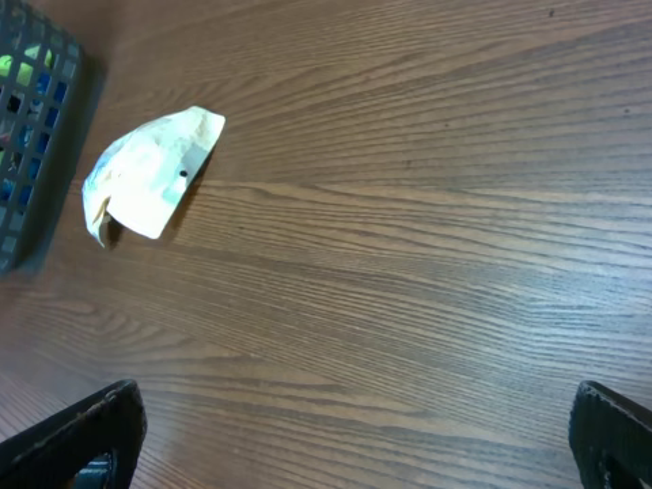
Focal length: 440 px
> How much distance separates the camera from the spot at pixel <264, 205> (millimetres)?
438
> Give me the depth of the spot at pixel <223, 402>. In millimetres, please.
416
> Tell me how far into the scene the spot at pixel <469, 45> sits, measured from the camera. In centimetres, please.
34.6
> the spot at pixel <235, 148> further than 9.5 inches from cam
Yes.
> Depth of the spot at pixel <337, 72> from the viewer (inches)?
16.5
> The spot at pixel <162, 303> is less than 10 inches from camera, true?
No.
